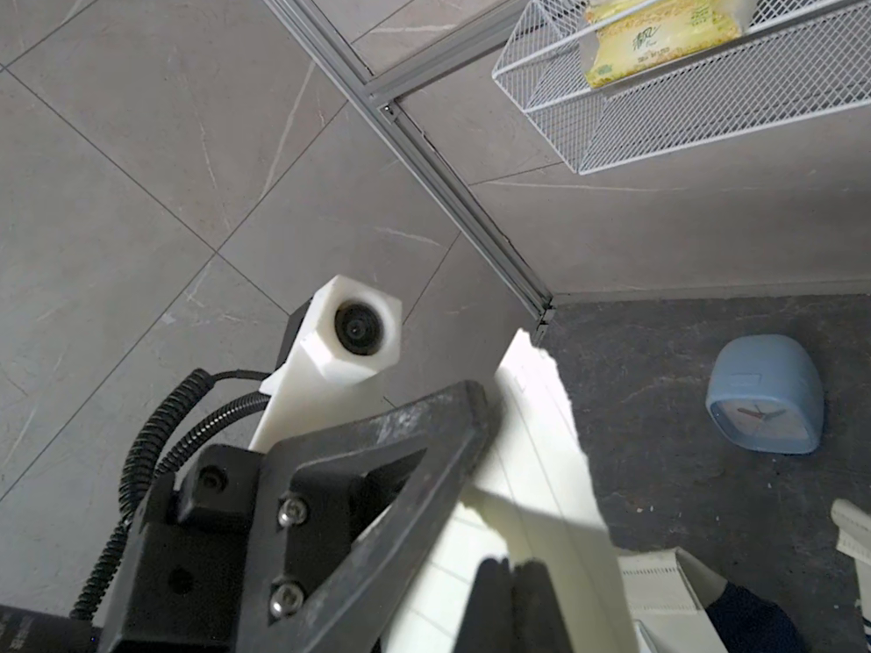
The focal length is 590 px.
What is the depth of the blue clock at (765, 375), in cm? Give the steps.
Real size ≈ 10.4 cm
Endpoints: (765, 335), (765, 451)
Size in pixels = 451 − 335 = 116 px
Distance from the camera = focal length × real size ÷ size in pixels = 590 × 10.4 ÷ 116 = 52.9 cm
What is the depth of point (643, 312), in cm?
82.2
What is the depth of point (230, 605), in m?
0.145
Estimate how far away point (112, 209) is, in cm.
62.2
